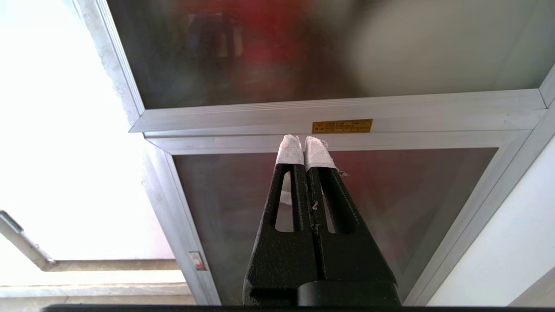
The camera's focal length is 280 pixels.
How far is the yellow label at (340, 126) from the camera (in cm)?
42.7
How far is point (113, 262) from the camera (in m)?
1.07
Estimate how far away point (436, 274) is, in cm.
74.2
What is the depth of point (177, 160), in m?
0.47
